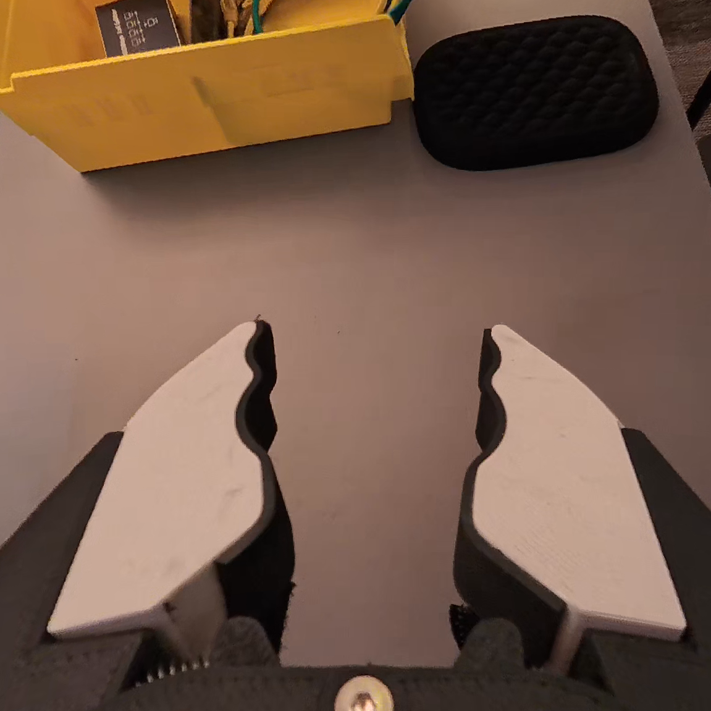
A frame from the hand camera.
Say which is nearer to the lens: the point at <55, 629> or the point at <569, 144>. point at <55, 629>
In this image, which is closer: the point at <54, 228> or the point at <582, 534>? point at <582, 534>
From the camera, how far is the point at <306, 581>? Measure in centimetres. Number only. 30.9
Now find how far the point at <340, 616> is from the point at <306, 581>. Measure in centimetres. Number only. 2.9
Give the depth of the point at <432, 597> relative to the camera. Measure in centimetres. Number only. 29.7
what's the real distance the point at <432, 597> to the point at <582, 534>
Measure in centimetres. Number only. 25.8
